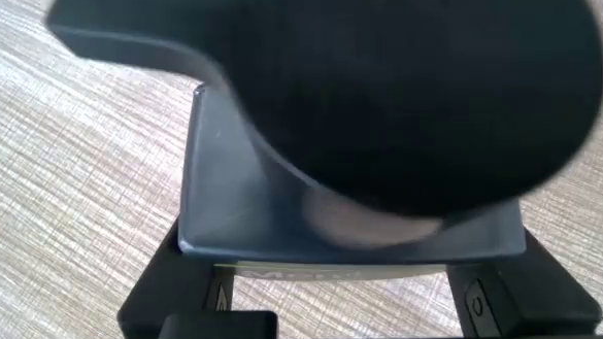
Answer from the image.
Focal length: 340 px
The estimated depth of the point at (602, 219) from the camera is 15.7 centimetres.
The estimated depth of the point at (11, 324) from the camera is 16.9 centimetres.
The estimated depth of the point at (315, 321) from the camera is 15.5 centimetres.
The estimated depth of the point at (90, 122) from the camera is 19.7 centimetres.
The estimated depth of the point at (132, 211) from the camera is 17.9 centimetres.
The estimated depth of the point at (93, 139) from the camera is 19.4 centimetres.
